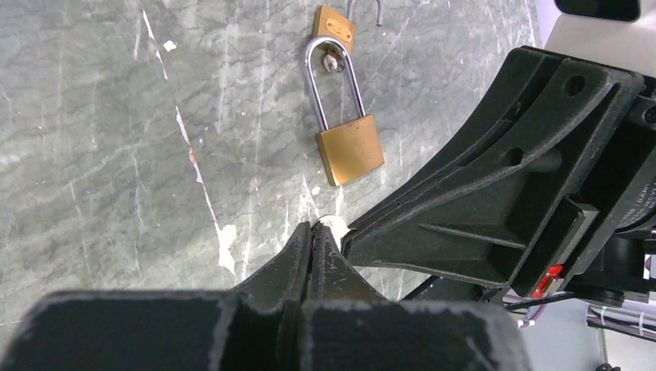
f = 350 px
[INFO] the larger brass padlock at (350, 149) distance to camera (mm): 285
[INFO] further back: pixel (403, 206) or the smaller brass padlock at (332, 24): smaller brass padlock at (332, 24)
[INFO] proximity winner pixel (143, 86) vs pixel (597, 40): pixel (597, 40)
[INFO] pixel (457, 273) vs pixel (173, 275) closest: pixel (457, 273)
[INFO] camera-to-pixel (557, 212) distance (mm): 145
